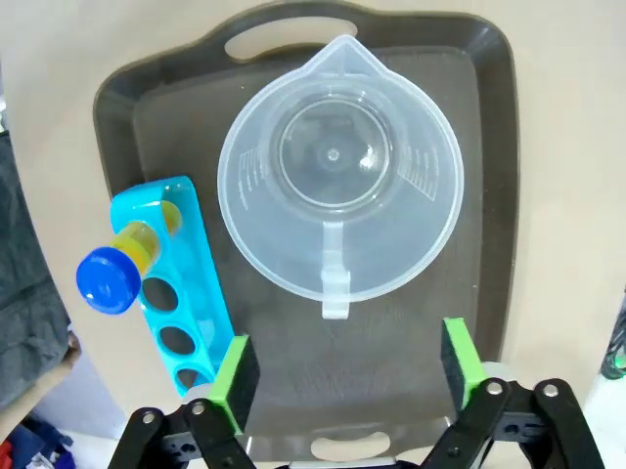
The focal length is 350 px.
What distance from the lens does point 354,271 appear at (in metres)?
0.16

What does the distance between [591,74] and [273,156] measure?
27.3 centimetres

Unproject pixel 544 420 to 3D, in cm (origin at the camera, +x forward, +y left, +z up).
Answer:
(7.4, -6.3, -5.0)

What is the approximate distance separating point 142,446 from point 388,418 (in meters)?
0.31

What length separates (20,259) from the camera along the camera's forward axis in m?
0.32

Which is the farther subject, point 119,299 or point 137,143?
point 137,143

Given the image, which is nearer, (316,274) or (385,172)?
(316,274)

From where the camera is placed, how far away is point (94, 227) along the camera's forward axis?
265 millimetres

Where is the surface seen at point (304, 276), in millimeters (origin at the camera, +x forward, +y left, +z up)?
(154, 4, -16)

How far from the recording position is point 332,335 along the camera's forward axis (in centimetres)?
29.2

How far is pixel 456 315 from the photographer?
0.28 metres

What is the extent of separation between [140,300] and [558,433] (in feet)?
0.77

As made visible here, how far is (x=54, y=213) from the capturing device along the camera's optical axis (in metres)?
0.26

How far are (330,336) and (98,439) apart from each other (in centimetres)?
245.8

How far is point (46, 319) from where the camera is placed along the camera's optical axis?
1.174ft

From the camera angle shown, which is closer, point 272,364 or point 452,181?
point 452,181

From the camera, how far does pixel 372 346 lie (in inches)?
11.70

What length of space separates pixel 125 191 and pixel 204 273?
0.269 feet

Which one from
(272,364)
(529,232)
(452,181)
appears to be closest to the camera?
(452,181)

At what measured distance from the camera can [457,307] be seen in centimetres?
28.2

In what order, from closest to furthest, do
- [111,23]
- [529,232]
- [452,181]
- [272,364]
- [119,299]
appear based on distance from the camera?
[452,181], [119,299], [111,23], [529,232], [272,364]

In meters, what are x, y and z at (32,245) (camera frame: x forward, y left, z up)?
(0.340, 0.348, -0.007)

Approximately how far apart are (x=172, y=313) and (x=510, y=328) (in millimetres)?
294
